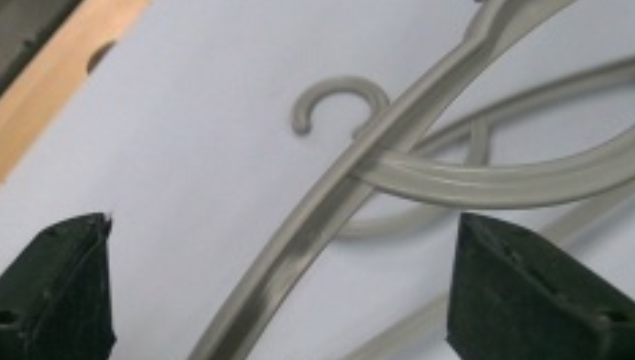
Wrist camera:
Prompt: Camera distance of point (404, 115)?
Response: roughly 129 mm

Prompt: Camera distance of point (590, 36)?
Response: roughly 411 mm

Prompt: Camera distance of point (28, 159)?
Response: roughly 434 mm

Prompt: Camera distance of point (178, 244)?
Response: roughly 373 mm

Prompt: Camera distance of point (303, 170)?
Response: roughly 388 mm

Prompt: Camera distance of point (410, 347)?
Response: roughly 318 mm

